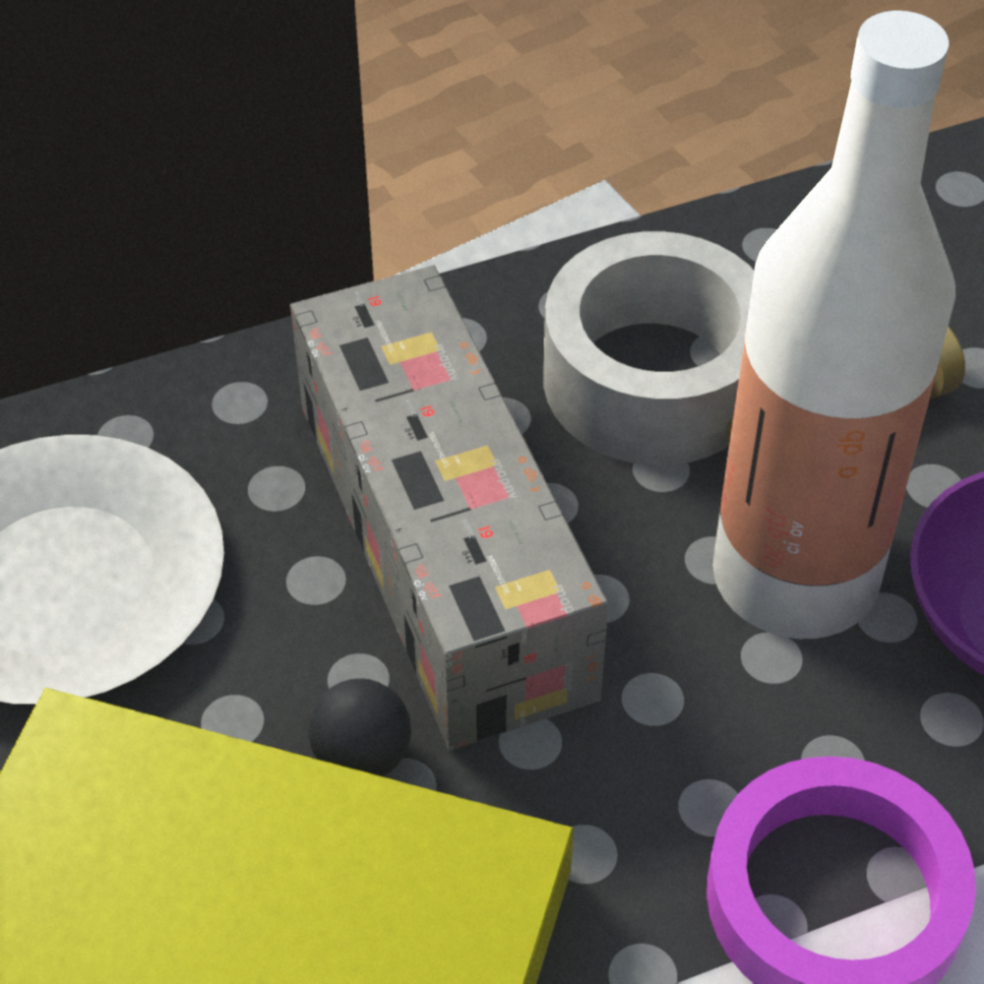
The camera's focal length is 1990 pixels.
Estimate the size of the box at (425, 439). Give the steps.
Actual size ≈ 21.6 cm
Edges: (360, 286), (546, 718)
Size in pixels = sqrt((546 - 360)^2 + (718 - 286)^2) = 470 px
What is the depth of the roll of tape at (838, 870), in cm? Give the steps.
Actual size ≈ 10.4 cm
Edges: (708, 870), (973, 870)
Size in pixels = 973 - 708 = 265 px
Depth = focal length * actual size / size in pixels = 1990 * 10.4 / 265 = 78.1 cm
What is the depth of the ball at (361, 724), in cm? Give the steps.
Actual size ≈ 4.1 cm
Edges: (312, 711), (409, 737)
Size in pixels = sqrt((409 - 312)^2 + (737 - 711)^2) = 100 px
Depth = focal length * actual size / size in pixels = 1990 * 4.1 / 100 = 81.6 cm
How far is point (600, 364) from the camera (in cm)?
91.6
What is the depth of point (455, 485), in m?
0.84
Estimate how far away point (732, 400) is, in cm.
92.0
